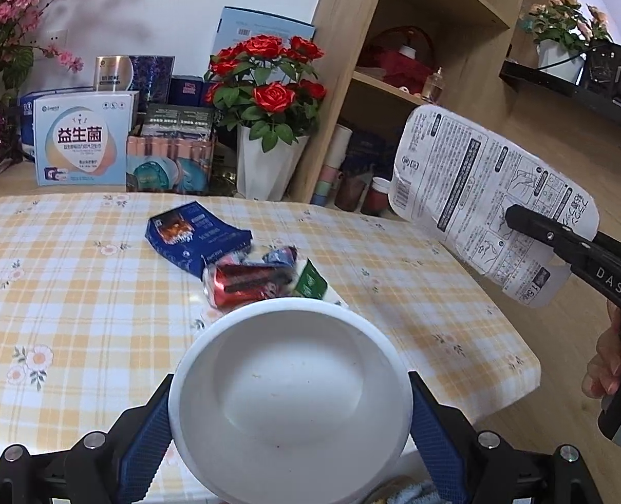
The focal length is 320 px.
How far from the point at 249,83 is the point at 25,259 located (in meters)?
0.54

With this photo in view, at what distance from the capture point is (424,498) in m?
0.40

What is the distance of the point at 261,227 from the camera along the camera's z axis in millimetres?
636

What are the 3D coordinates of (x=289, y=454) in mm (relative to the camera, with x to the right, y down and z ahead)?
(-8, 87, 116)

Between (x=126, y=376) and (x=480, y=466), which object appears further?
(x=126, y=376)

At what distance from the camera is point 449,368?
456 millimetres

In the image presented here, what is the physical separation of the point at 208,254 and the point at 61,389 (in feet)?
0.93

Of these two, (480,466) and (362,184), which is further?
(362,184)

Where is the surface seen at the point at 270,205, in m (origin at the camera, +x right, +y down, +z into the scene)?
(-0.092, -0.109, 0.731)

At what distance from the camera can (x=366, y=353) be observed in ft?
0.38

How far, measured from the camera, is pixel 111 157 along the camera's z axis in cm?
63.4

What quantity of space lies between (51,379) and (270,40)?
68.4 centimetres

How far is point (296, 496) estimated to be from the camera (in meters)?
0.10

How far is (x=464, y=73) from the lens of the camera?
786mm

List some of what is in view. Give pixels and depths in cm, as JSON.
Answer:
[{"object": "red wrapper", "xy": [246, 278], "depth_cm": 39.4}, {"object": "checked table", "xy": [36, 278], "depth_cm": 33.7}, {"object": "blue box", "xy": [198, 237], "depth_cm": 51.3}, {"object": "green packet", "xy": [312, 282], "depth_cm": 43.8}, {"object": "white paper bowl", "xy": [290, 401], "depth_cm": 12.4}, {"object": "white vase", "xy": [264, 160], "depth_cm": 71.3}]

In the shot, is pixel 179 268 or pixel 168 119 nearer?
pixel 179 268

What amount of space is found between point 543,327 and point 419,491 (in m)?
0.53

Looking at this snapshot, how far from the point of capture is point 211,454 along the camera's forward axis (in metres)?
0.10
